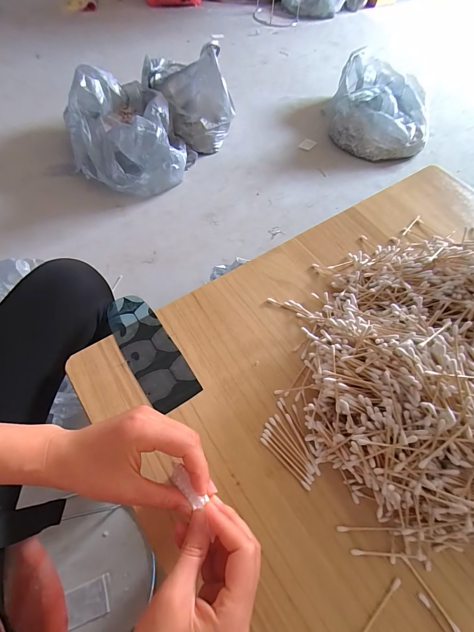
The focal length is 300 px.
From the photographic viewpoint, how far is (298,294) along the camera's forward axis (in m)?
0.439

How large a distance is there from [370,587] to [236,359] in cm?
26.1

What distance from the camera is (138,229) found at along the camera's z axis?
1159mm

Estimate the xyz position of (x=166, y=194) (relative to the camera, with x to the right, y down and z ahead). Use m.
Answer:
(-0.298, -0.508, 1.282)

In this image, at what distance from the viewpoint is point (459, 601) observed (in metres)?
0.275

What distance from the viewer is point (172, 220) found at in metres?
1.204

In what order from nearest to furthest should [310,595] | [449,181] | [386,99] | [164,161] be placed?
[310,595]
[449,181]
[164,161]
[386,99]

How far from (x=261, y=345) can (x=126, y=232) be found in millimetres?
942

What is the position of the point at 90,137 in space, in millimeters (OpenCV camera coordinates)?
(-585, -715, 1229)

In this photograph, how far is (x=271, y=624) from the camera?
0.856 feet

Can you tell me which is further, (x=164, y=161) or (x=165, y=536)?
(x=164, y=161)

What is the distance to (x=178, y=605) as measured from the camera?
0.626 ft

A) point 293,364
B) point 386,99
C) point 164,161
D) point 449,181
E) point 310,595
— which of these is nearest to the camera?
point 310,595

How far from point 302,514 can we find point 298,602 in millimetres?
70

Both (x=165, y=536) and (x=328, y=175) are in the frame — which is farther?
(x=328, y=175)

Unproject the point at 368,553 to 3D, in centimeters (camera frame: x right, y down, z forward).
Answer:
(12.9, 23.4, 28.7)

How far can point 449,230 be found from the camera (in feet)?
1.720

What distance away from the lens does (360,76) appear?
5.138 ft

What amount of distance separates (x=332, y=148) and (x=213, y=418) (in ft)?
5.232

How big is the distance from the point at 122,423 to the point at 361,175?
59.08 inches

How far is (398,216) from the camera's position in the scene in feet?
1.745

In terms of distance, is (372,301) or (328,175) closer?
(372,301)

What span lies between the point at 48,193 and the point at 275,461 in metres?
1.448
